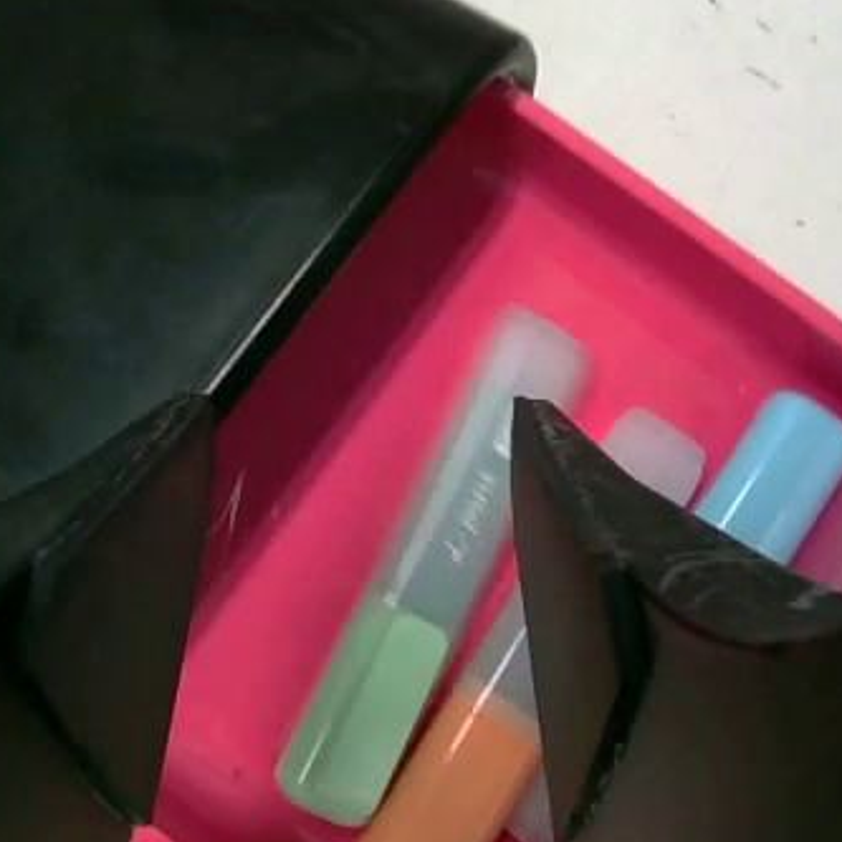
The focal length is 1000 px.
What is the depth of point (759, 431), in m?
0.229
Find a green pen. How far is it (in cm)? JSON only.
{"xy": [393, 653], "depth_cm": 21.0}
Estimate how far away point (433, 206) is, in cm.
23.3
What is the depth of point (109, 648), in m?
0.098
